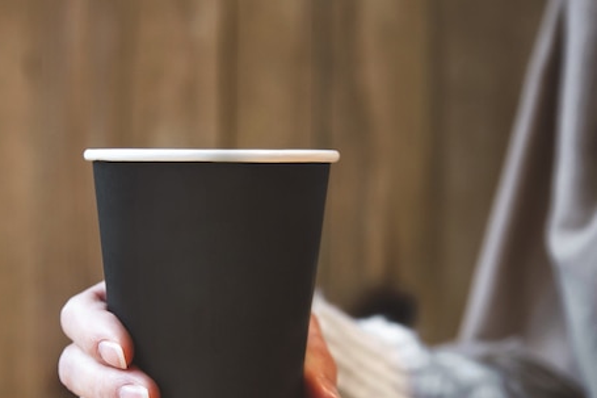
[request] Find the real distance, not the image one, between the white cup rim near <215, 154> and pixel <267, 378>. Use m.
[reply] about 0.09m
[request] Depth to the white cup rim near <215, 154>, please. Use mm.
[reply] about 549mm
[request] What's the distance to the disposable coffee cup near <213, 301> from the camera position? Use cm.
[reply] about 56cm
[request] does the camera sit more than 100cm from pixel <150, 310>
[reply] no
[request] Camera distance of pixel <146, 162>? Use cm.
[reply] about 56cm
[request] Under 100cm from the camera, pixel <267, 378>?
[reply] yes
